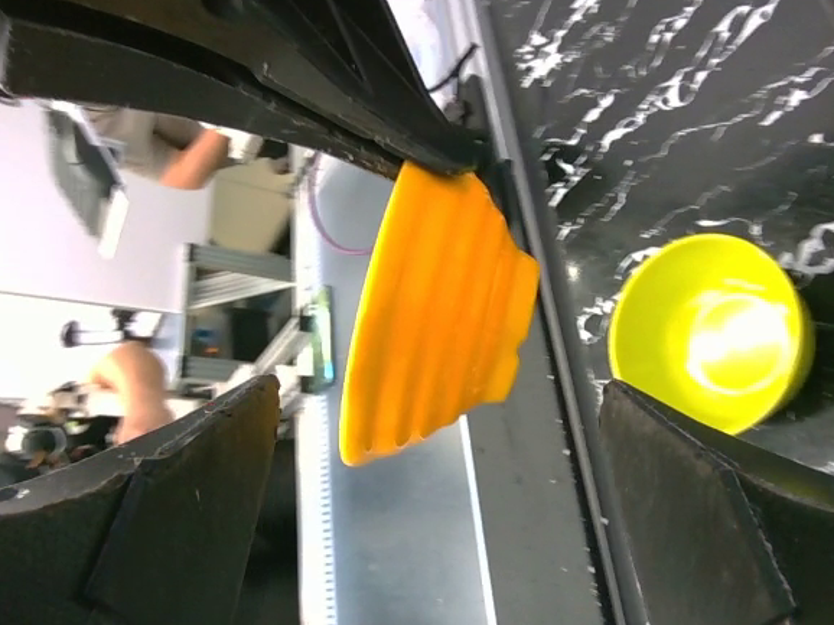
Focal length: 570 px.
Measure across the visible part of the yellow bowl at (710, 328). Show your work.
Real size ≈ 10.9 cm
Edge pixels: (627, 281), (805, 374)
Size in pixels = √((805 − 627)² + (374 − 281)²) = 201 px
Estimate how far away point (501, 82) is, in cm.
58.5
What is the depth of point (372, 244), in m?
0.777
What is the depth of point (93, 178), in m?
0.706
